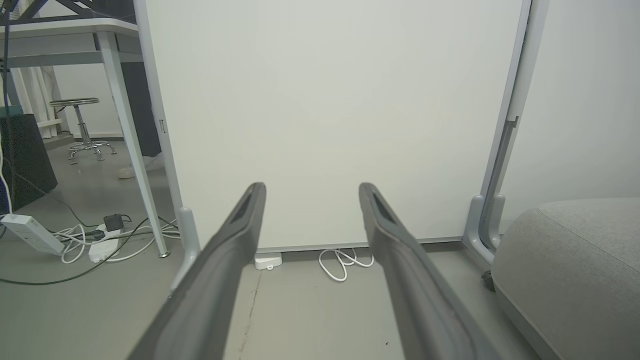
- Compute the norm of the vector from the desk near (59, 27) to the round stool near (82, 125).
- 2304 millimeters
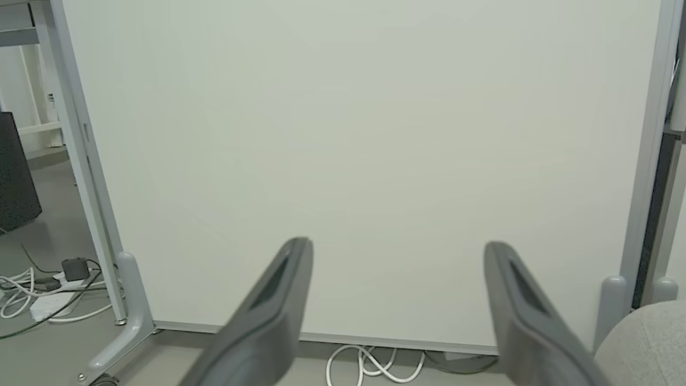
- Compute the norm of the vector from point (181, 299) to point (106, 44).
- 507 millimeters
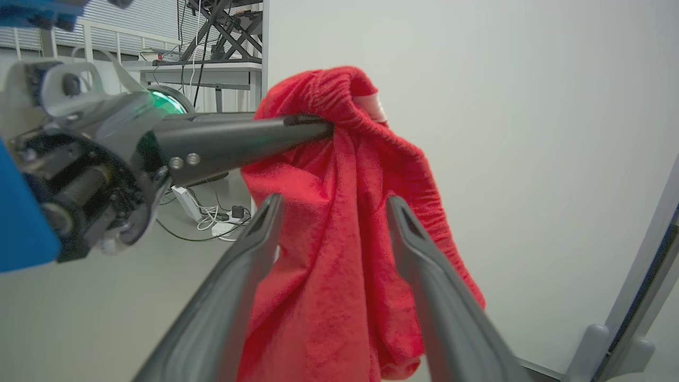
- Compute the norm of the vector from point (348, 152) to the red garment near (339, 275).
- 54 millimeters
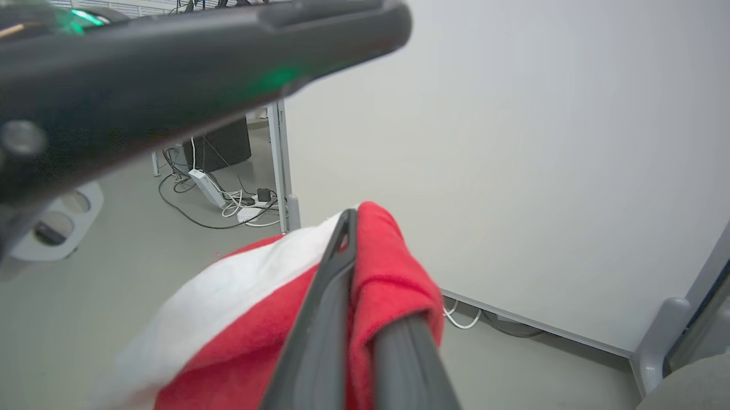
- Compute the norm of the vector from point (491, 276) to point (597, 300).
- 213 millimeters
